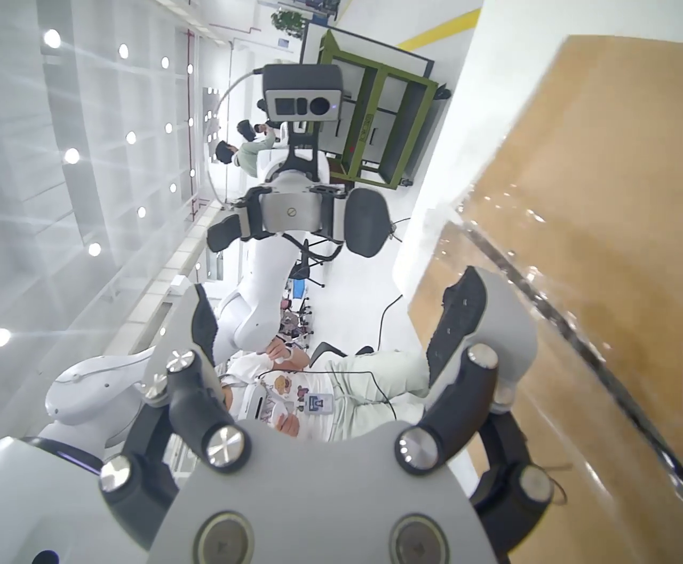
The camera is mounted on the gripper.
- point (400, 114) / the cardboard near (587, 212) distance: 1848mm
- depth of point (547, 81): 131mm
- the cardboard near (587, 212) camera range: 108mm
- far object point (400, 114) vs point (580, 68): point (400, 114)
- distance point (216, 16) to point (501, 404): 7597mm
